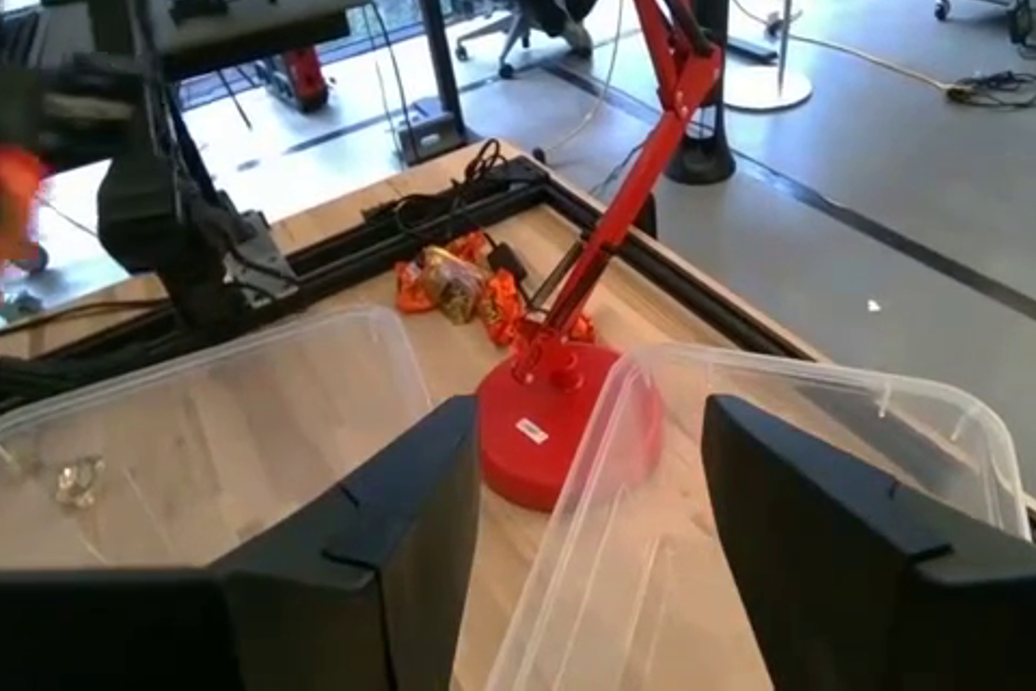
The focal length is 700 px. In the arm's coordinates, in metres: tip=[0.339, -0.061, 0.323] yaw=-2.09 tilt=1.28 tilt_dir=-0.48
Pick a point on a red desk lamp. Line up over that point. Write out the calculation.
Red desk lamp: at (538, 391)
Where the gripper would land: below the picture
Error right in the picture ≈ -0.046 m
Error up in the picture ≈ 0.306 m
Picture right, in the arm's axes = (cos(yaw), sin(yaw)) = (cos(-2.09), sin(-2.09)) = (-0.496, -0.868)
Picture up, in the arm's axes = (-sin(yaw), cos(yaw)) = (0.868, -0.496)
Move = error right * picture right + error up * picture up = -0.046 * (-0.496, -0.868) + 0.306 * (0.868, -0.496) = (0.288, -0.112) m
Target = tip + move = (0.339, -0.061) + (0.288, -0.112) = (0.627, -0.173) m
Distance to move = sqrt(0.288^2 + (-0.112)^2) = 0.309 m
Lined up before the move (within 0.02 m)? 0.309 >= 0.02, so no
